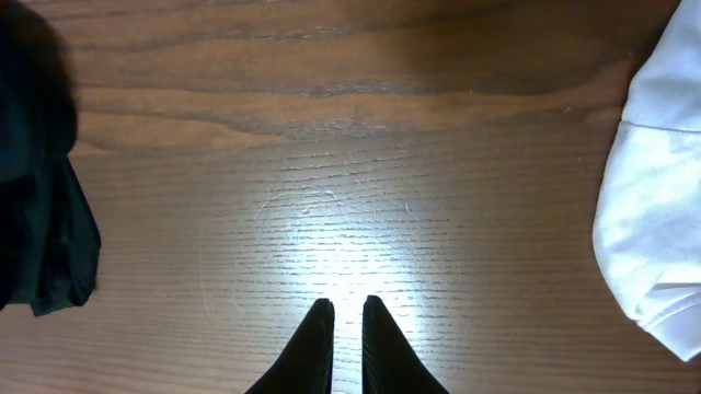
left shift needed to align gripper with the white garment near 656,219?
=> No
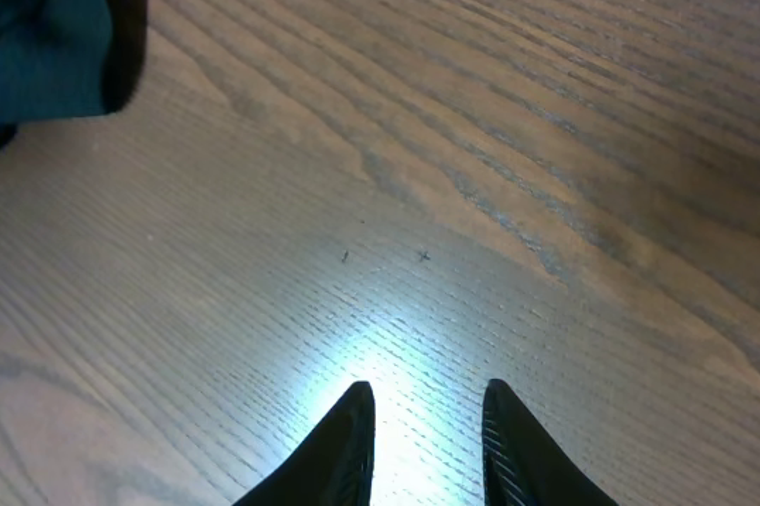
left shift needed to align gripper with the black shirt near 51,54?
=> Yes
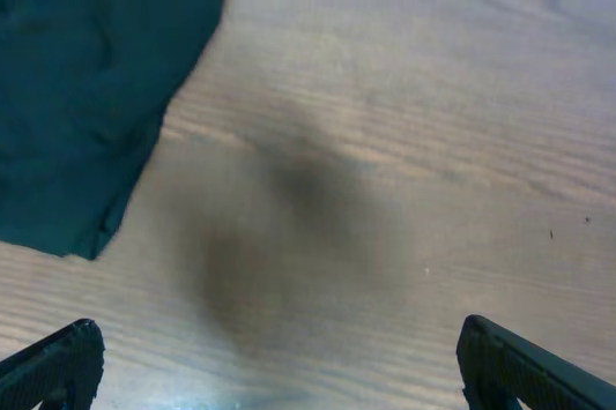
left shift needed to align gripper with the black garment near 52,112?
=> Yes
